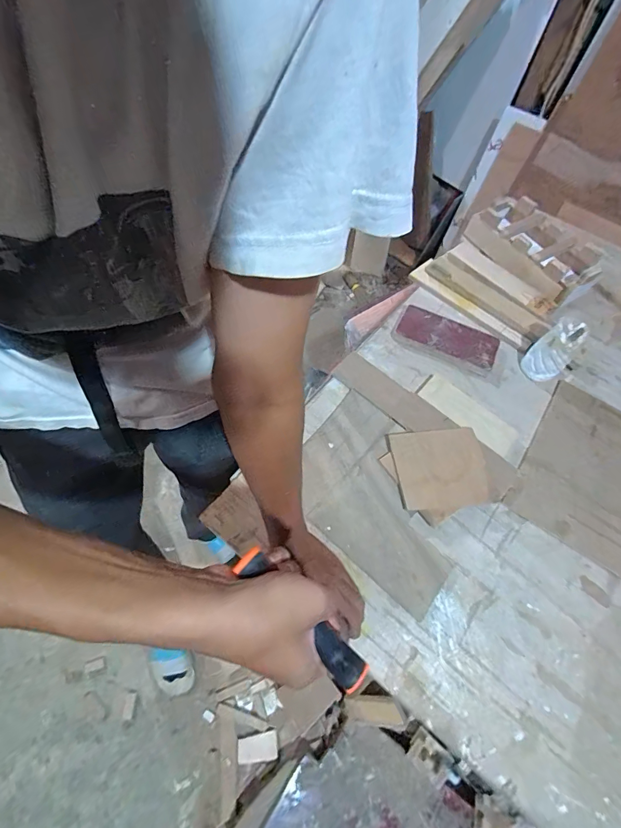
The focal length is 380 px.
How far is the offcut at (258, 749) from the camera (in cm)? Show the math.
Edge pixels: (237, 747), (278, 747)
True size: about 10.3 cm
Apparent size = 278 - 237 = 41 px
Depth = focal length * true size / apparent size = 380 * 10.3 / 41 = 95.5 cm
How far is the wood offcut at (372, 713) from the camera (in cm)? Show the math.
Edge pixels: (344, 703), (407, 717)
True size: about 14.9 cm
Apparent size = sqrt((407 - 344)^2 + (717 - 703)^2) = 65 px
Depth = focal length * true size / apparent size = 380 * 14.9 / 65 = 87.1 cm
